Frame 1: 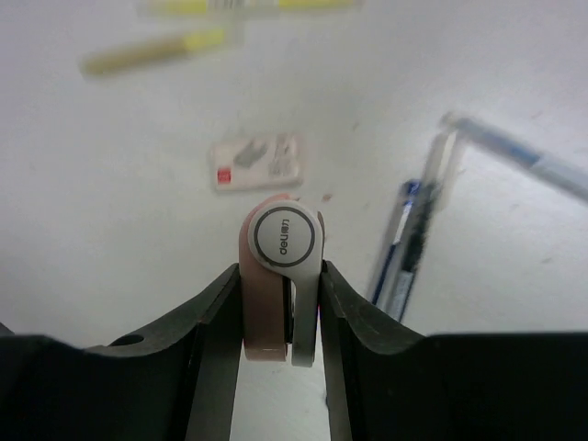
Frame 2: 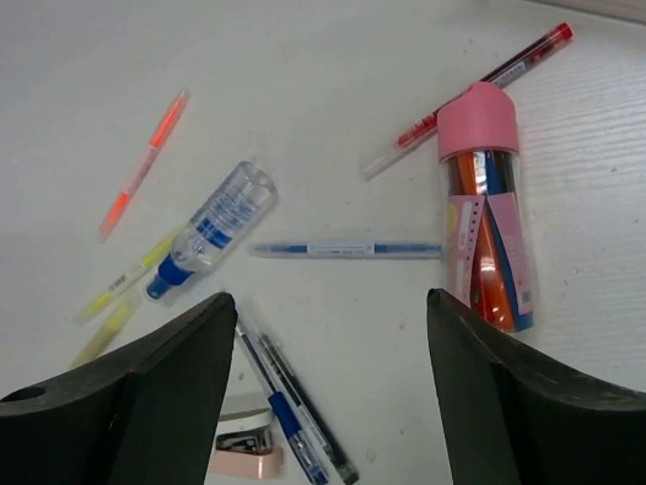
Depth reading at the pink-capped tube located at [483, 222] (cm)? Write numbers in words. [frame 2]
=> Twenty-three centimetres
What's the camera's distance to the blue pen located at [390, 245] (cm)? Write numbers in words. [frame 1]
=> Twenty-two centimetres
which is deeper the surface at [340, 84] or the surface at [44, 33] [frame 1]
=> The surface at [44, 33]
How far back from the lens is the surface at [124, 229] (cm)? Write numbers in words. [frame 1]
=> Twenty-five centimetres
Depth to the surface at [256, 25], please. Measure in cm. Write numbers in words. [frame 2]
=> Thirty-seven centimetres
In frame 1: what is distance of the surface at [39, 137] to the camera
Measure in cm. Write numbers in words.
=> Twenty-six centimetres
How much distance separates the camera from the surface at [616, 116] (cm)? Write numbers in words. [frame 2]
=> Twenty-five centimetres
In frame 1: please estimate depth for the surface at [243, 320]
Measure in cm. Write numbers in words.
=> Thirteen centimetres
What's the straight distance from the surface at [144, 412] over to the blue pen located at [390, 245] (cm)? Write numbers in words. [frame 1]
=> Eighteen centimetres
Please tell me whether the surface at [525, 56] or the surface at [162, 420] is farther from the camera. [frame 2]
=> The surface at [525, 56]
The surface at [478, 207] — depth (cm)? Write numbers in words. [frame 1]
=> Twenty-one centimetres
